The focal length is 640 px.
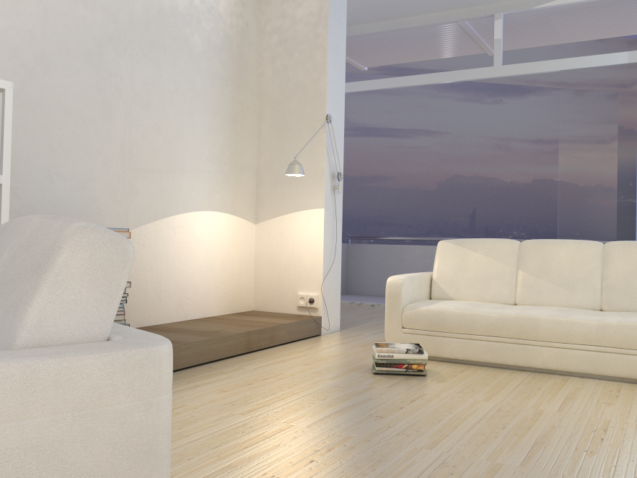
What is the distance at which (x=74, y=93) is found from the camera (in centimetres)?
402

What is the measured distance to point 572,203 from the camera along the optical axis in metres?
6.97

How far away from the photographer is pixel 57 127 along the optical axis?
154 inches

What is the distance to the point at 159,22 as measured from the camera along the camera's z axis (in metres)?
4.67

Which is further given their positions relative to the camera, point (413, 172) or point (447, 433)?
point (413, 172)

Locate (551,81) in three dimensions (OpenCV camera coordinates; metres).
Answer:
(4.88, -3.29, 13.37)

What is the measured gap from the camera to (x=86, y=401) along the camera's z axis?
1.27 meters

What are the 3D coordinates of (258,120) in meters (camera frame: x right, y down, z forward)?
(-0.55, -1.08, 5.82)

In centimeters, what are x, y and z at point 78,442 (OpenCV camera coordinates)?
(-47, 40, 126)

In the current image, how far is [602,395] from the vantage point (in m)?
3.53

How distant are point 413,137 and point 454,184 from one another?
1.23 metres

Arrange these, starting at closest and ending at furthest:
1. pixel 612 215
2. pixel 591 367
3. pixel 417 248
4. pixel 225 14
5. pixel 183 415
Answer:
pixel 183 415
pixel 591 367
pixel 225 14
pixel 612 215
pixel 417 248

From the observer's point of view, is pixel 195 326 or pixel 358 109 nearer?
pixel 195 326

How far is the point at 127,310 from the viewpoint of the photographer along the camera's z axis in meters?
4.46

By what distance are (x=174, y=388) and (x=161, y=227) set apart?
1630 mm

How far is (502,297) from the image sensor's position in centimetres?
474

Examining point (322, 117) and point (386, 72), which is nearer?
point (322, 117)

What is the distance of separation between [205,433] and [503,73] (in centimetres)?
596

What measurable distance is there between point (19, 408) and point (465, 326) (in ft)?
11.4

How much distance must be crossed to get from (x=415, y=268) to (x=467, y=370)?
4897 millimetres

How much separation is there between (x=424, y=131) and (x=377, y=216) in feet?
6.26

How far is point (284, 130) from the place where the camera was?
5.68 metres

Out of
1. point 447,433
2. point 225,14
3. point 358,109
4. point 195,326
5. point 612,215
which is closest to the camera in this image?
point 447,433
